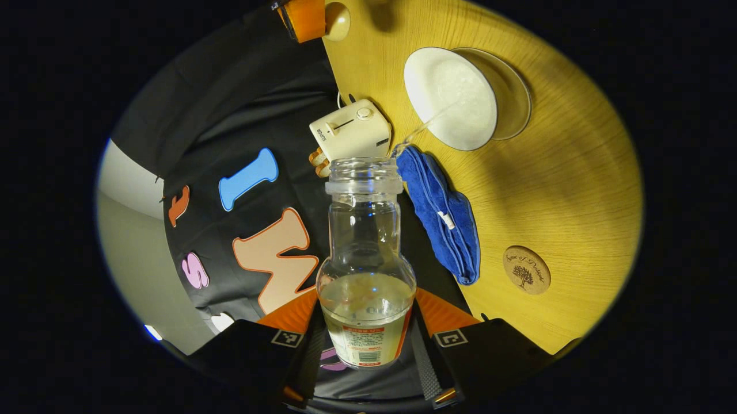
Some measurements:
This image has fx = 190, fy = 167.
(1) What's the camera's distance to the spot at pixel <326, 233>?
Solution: It's 516 mm away.
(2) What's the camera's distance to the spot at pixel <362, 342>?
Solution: It's 84 mm away.
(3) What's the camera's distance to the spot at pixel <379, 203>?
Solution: It's 90 mm away.
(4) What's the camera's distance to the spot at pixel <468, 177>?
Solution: It's 209 mm away.
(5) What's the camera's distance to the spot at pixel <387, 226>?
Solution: It's 93 mm away.
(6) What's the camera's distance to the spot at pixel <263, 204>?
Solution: It's 514 mm away.
